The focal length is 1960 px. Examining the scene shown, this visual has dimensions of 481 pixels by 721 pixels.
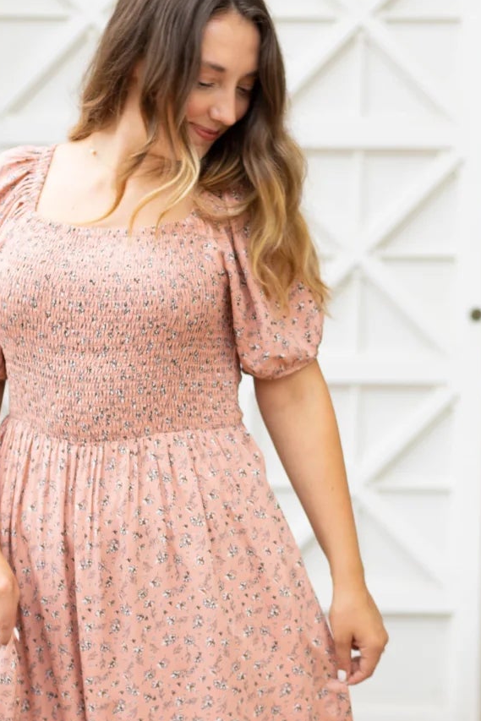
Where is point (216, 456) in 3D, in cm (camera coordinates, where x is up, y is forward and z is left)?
(-14, 295, 4)

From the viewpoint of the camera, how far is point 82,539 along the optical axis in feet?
9.41

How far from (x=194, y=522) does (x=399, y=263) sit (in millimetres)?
2683

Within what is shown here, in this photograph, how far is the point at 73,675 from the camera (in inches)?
114

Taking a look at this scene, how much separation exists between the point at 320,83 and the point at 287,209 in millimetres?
2531

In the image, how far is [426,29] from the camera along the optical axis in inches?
213

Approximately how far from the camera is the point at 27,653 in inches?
115

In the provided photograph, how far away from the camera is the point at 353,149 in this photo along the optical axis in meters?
5.42

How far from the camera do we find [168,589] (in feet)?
9.40

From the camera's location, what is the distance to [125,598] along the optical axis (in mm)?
2857

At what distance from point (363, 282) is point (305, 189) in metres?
0.34

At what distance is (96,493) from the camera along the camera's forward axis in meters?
2.89

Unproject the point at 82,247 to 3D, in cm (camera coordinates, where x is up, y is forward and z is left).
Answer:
(17, 289, 23)

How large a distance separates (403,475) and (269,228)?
2664 millimetres

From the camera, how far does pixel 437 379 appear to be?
5471 mm

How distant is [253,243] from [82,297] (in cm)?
27

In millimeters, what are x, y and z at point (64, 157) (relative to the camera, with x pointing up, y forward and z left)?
(312, 3053, 271)
